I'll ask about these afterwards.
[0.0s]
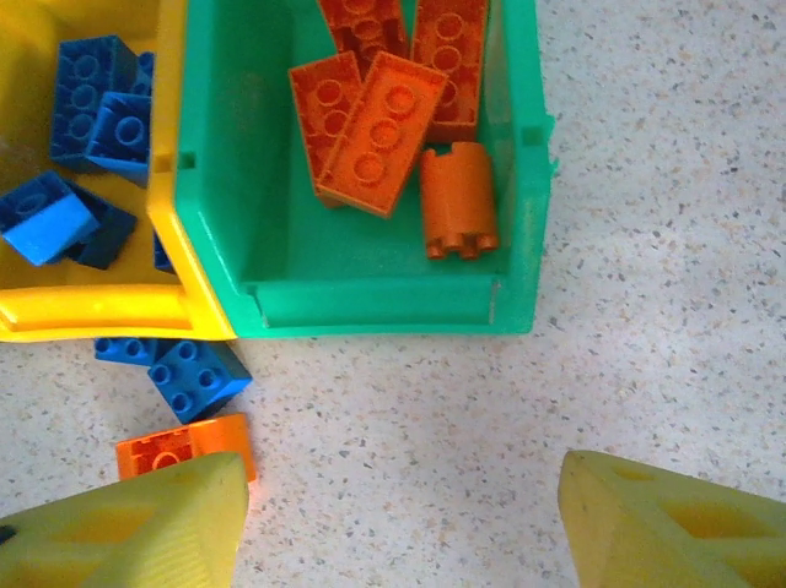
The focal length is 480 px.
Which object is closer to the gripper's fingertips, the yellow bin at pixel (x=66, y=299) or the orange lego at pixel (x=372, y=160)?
The orange lego
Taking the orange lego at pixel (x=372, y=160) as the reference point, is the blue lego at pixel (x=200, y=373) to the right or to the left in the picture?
Left
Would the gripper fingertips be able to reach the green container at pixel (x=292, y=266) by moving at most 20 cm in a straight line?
Yes
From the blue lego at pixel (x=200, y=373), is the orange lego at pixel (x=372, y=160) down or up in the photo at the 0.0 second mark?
Up
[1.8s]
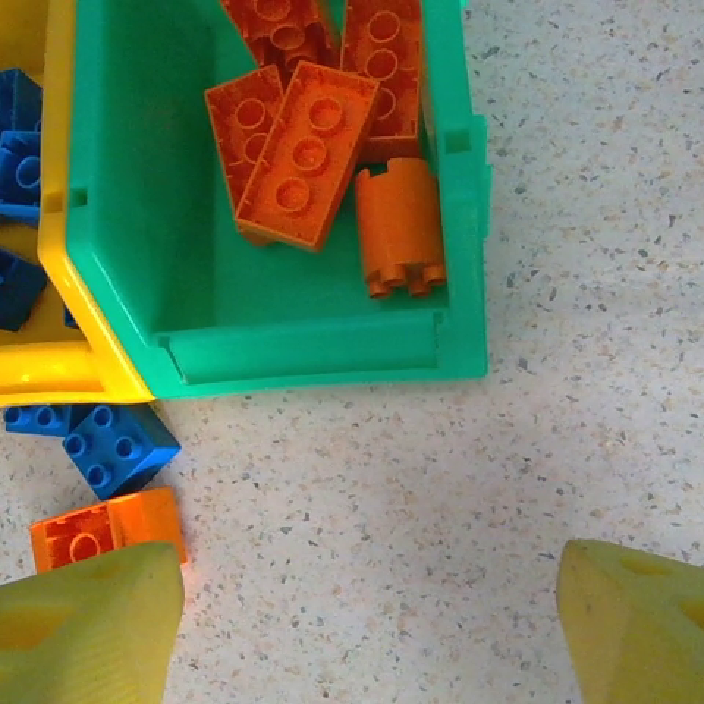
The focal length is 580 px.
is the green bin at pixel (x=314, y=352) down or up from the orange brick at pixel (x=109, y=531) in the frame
Up
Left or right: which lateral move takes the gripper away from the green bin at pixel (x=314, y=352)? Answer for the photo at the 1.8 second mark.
Right
